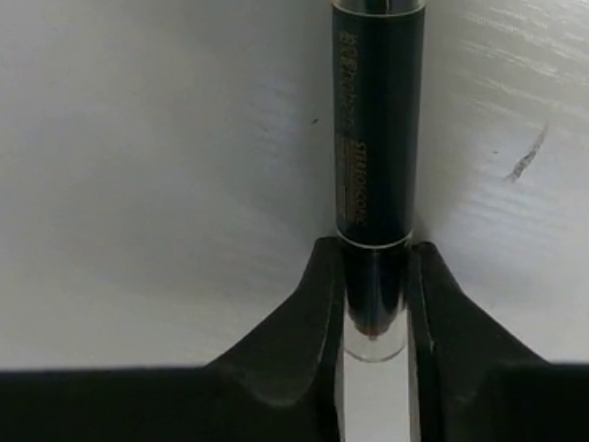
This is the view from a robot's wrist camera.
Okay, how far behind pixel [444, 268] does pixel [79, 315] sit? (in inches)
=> 2.1
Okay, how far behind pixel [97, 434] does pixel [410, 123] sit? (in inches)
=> 3.2
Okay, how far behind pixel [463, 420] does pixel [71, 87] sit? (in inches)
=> 3.5
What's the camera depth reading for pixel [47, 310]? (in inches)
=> 6.8
